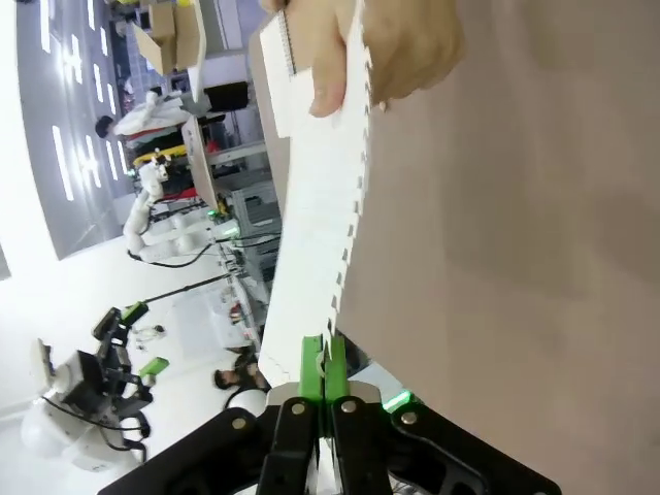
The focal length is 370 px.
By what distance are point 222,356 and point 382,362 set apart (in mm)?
3305

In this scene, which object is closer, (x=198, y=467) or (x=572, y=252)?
(x=198, y=467)

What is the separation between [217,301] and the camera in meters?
3.327

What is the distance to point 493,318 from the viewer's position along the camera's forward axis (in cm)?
31.1

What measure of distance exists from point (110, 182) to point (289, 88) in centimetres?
544.3

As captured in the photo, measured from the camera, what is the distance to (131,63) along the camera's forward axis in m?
4.767

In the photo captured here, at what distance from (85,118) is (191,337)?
3600mm

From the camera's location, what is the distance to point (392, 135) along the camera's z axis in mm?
368

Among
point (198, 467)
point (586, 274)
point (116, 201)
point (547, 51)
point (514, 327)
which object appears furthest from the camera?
point (116, 201)

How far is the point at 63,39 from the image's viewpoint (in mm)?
3586

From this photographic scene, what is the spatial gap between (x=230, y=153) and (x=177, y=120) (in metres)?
1.555

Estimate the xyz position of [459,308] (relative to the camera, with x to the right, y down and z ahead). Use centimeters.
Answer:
(12.8, 5.1, 35.5)

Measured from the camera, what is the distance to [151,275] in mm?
3212

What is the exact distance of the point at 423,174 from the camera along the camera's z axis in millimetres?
344

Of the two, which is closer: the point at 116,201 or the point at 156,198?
the point at 156,198

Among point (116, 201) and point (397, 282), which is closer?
point (397, 282)

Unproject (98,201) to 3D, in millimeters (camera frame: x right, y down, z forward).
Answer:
(-3182, -764, 4423)

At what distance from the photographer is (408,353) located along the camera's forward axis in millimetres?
475

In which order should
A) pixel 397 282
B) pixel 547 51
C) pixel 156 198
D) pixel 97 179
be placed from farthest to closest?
pixel 97 179 > pixel 156 198 > pixel 397 282 > pixel 547 51

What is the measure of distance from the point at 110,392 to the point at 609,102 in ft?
1.909

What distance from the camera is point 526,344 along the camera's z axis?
11.02 inches

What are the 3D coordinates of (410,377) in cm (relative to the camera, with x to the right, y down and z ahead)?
(11.1, 16.6, 48.9)

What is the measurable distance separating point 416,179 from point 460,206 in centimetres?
6.3
